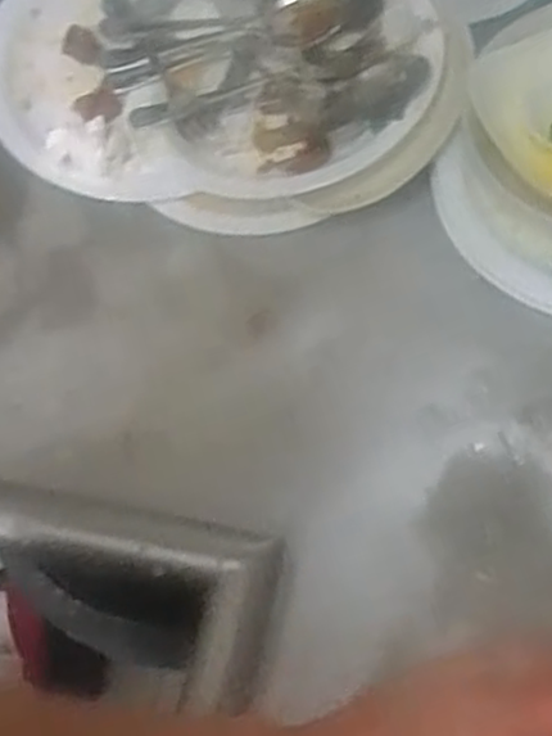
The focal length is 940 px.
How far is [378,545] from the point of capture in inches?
22.29

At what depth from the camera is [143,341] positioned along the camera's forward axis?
25.09 inches

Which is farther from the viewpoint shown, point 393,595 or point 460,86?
point 460,86

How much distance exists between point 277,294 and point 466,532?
198mm

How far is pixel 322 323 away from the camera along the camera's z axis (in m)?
0.626

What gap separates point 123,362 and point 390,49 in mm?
292

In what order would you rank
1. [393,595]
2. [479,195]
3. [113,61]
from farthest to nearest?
[113,61] → [479,195] → [393,595]

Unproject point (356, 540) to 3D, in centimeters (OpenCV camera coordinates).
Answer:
(4.8, 10.0, 56.8)

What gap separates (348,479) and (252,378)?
0.094 m

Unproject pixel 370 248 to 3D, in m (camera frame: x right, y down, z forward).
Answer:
(0.065, -0.082, 0.634)

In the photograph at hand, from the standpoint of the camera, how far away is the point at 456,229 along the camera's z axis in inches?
24.48

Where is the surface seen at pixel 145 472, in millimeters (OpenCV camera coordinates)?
(-80, 63, 593)

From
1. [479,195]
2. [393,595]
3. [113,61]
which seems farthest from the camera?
[113,61]

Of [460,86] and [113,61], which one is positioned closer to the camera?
[460,86]

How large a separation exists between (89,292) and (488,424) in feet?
0.940

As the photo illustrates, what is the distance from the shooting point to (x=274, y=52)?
0.688 m

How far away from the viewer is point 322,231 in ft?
2.111

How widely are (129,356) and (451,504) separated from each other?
0.758 ft

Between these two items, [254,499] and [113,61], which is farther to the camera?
[113,61]

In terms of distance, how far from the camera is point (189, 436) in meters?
0.604

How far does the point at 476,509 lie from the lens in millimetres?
571

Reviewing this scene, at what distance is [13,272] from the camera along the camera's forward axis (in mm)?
678

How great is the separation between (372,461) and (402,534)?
1.84 inches
